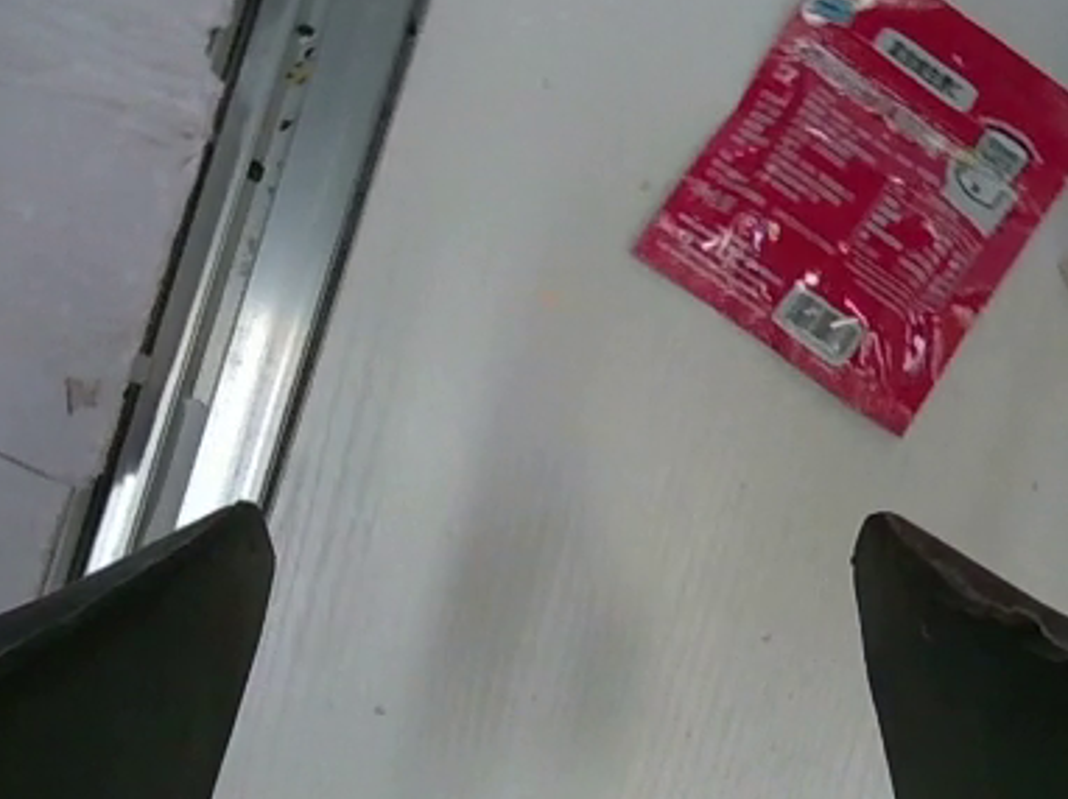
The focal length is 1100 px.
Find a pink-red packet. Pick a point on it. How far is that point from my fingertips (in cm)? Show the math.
Where the fingertips would meet: at (558, 540), depth ≈ 14.9 cm
Pink-red packet: at (893, 157), depth ≈ 29.8 cm
Ahead = object depth − fingertip depth = 29.8 − 14.9 = 14.9 cm
Right of the fingertips ≈ 8.5 cm
Down from the fingertips ≈ -8.8 cm
Straight-line distance = √(ahead² + right² + down²) = √(14.9² + 8.5² + (-8.8)²) = 19.3 cm
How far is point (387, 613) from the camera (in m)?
0.28
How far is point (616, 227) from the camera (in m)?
0.29
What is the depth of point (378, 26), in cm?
29.4
